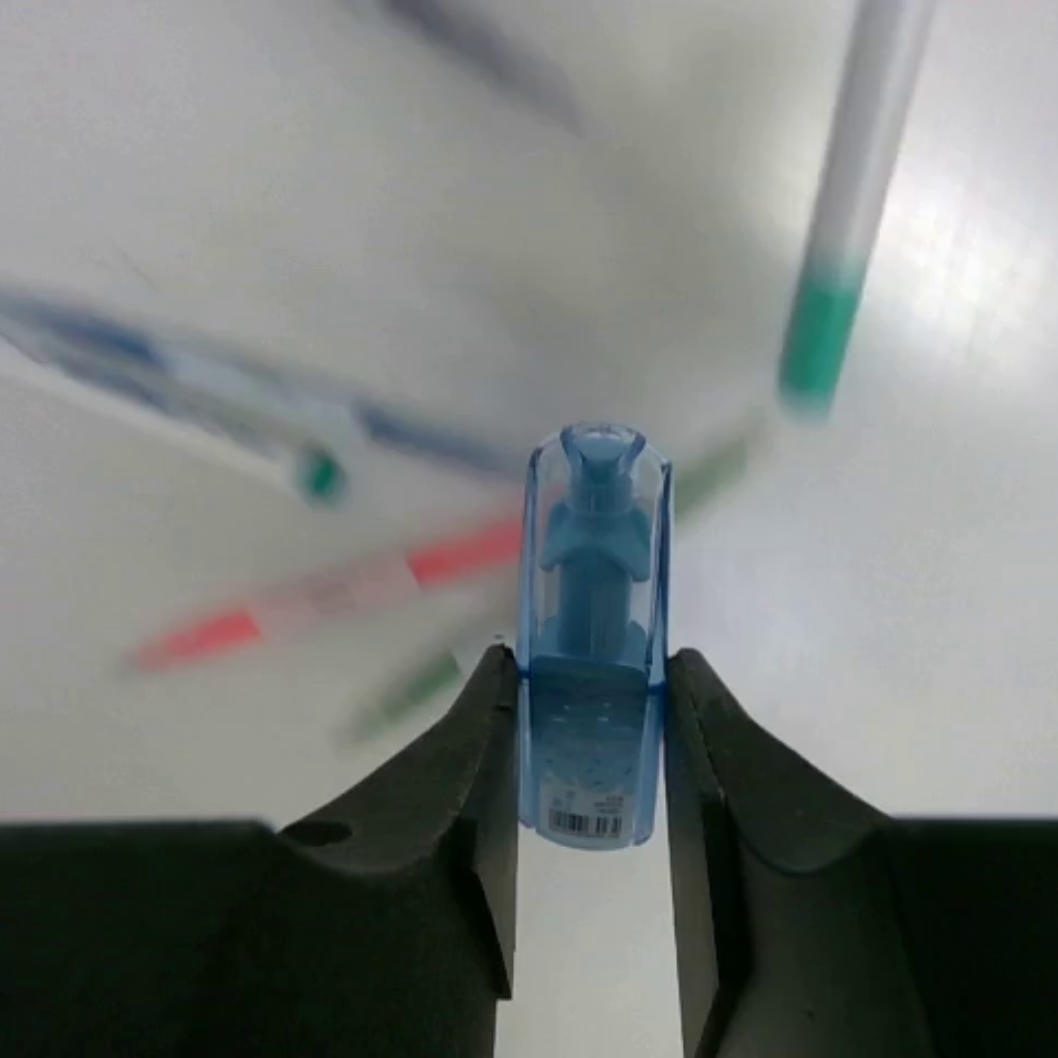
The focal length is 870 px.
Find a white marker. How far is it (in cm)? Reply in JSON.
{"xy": [889, 34], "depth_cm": 15.6}
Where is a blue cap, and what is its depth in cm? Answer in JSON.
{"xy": [594, 571], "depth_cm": 12.9}
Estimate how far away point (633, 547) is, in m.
0.130
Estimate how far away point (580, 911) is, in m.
0.267
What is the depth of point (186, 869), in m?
0.033
